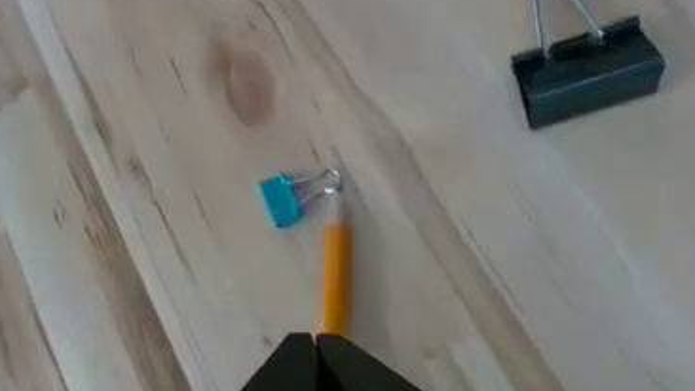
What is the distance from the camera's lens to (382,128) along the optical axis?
19.5cm

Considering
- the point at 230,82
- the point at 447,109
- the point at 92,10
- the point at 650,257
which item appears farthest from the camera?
the point at 92,10

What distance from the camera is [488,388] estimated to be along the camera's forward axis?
17.0 cm

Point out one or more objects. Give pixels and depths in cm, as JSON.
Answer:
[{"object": "orange pencil", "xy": [331, 281], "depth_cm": 18.5}]

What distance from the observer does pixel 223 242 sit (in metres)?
0.20

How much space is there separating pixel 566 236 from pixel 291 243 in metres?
0.08

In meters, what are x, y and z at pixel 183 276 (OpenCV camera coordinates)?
(-0.055, 0.027, 0.200)

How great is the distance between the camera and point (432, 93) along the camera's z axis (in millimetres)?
194

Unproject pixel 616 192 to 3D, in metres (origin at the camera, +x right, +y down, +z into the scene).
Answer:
(0.071, 0.000, 0.174)

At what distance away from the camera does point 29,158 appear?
22.8 cm

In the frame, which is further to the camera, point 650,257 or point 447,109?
point 447,109

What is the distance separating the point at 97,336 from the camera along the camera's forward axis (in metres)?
0.20

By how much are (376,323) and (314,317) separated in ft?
0.06

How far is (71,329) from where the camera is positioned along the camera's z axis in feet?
0.68

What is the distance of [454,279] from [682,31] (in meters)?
0.09

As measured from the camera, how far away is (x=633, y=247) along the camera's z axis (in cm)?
17.0

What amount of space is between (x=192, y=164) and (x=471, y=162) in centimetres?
9.2

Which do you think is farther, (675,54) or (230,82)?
(230,82)
